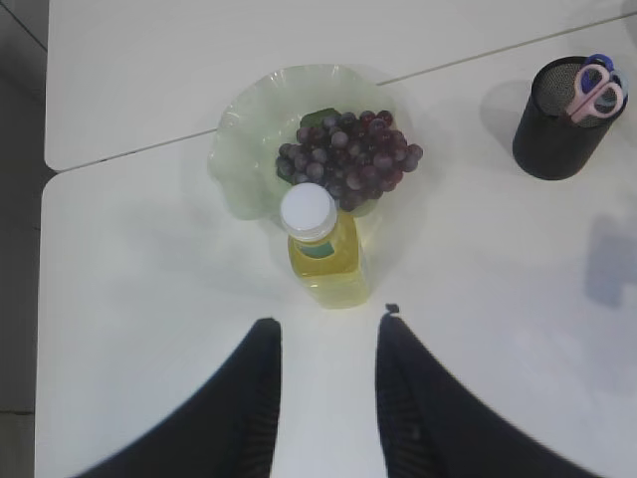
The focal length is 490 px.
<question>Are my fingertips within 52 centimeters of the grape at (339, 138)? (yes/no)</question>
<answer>Yes.</answer>
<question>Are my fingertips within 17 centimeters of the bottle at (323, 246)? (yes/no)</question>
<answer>No.</answer>
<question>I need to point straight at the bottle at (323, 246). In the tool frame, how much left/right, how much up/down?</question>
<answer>0.1 centimeters to the left; 7.7 centimeters down.</answer>
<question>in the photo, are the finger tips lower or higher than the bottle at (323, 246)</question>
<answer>Lower.</answer>
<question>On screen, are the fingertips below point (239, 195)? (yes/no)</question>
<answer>Yes.</answer>
